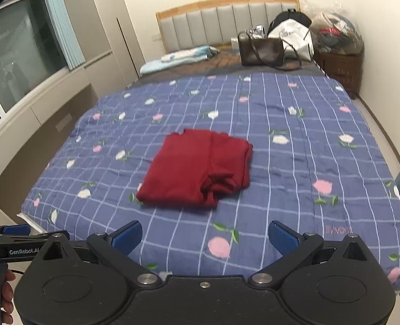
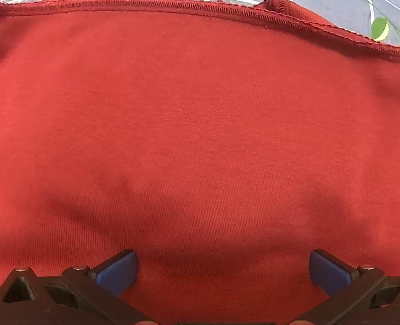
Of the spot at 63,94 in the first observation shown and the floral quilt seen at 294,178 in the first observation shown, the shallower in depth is the floral quilt seen at 294,178 in the first observation shown.
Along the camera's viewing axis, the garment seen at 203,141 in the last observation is 13.5cm out.
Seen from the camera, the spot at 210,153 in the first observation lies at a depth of 51.4cm.
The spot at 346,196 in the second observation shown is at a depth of 12.8cm.
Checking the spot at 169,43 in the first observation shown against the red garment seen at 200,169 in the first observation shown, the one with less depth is the red garment seen at 200,169 in the first observation shown.
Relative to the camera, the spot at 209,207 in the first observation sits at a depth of 44.2cm.
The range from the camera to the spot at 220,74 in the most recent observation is 14.6cm.
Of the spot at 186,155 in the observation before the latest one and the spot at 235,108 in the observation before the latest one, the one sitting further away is the spot at 235,108 in the observation before the latest one.
